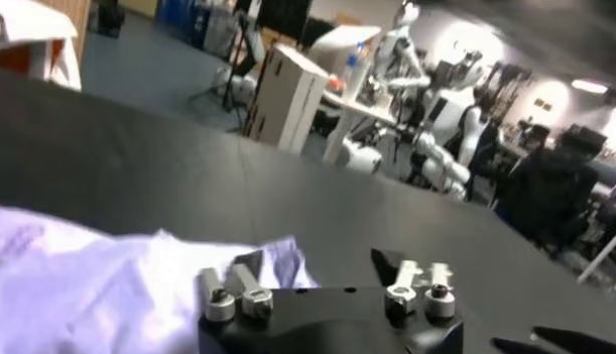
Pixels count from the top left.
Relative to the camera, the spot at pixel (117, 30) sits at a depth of 4312 mm.
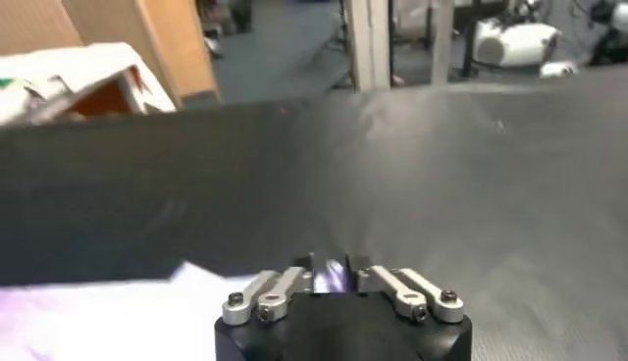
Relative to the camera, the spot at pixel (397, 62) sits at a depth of 2790 mm.
